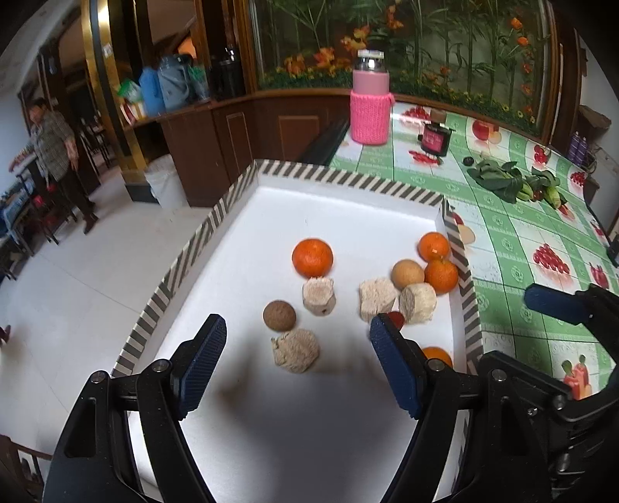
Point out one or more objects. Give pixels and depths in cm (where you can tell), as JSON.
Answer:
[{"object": "brown ball", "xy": [279, 315], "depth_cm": 15.4}, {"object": "green fruit-print tablecloth", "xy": [515, 232]}, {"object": "person", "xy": [58, 155]}, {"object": "pink knitted sleeve", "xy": [370, 103], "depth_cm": 34.3}, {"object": "small dark box", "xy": [435, 139], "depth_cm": 35.9}, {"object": "tan ball", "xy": [407, 274], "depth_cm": 17.0}]

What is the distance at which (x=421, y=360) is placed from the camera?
0.242ft

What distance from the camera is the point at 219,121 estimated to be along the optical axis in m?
1.121

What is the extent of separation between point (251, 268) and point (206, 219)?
56 mm

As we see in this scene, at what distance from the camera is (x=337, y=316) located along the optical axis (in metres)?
0.171

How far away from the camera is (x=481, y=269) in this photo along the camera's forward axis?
0.197 meters

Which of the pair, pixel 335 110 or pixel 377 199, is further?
pixel 335 110

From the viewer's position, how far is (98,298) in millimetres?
1095

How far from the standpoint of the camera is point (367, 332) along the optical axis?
161mm

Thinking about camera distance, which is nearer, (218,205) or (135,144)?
(218,205)

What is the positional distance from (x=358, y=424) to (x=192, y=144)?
151.9 cm

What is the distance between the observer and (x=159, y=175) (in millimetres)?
1434

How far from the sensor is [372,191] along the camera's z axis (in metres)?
0.246

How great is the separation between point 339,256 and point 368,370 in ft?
0.337

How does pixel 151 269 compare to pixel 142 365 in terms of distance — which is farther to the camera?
pixel 151 269

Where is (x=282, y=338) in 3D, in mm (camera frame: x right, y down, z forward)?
(-10, 53, 142)

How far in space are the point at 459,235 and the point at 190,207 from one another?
176.4 cm

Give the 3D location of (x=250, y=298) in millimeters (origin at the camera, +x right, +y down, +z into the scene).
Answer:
(-38, 35, 181)
